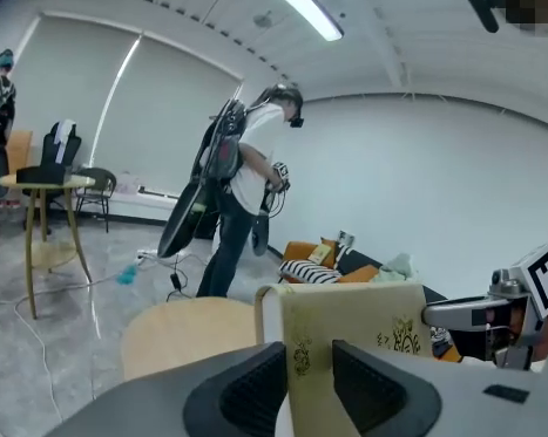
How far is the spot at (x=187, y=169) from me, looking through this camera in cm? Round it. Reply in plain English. Roughly 263 centimetres.
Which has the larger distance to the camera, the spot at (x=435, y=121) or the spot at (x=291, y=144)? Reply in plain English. I think the spot at (x=291, y=144).
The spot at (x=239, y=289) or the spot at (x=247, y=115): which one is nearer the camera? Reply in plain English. The nearer one is the spot at (x=247, y=115).
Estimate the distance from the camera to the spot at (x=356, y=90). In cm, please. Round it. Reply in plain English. Roughly 200 centimetres from the viewpoint.
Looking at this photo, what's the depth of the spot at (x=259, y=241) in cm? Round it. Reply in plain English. About 185 centimetres from the camera.
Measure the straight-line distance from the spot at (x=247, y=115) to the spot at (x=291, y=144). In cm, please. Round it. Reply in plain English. It's about 228 centimetres.
